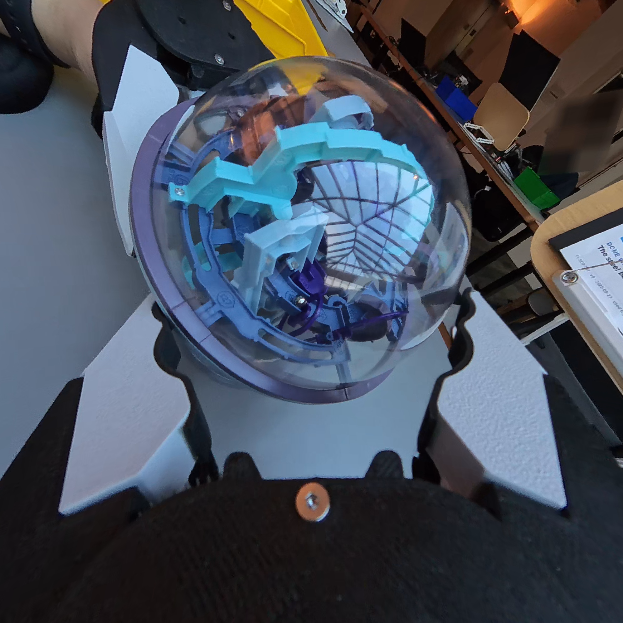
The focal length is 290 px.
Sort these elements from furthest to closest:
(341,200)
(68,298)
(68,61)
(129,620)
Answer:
(68,61) → (68,298) → (341,200) → (129,620)

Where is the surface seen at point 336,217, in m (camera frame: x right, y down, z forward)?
(0.010, -0.036, 0.106)

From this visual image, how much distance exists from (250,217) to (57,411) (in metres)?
0.080

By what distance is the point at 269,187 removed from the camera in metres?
0.105

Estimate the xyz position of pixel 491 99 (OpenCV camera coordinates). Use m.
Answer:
(1.086, -1.278, 1.652)

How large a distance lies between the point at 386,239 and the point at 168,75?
0.479 ft

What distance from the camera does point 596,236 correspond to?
0.267 m

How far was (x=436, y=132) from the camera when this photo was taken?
115 mm

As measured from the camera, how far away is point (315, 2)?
2.513ft

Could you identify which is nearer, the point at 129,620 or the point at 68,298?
the point at 129,620

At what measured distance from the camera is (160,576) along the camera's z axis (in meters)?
0.044

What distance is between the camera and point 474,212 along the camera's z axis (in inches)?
64.75

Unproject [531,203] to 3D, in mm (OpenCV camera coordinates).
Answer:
(1298, -643, 1640)

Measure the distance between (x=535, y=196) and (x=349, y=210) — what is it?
217.8 cm

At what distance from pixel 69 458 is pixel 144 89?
0.163m

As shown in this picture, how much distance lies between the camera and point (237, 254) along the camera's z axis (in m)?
0.108

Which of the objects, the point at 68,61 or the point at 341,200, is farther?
the point at 68,61

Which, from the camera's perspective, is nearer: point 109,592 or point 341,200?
point 109,592

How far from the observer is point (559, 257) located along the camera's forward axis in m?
0.287

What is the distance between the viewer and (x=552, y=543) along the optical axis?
4.9 centimetres

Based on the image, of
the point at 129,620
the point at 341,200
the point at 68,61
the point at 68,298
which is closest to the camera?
the point at 129,620

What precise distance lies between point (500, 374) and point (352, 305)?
0.052 metres

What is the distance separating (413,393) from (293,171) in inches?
9.69
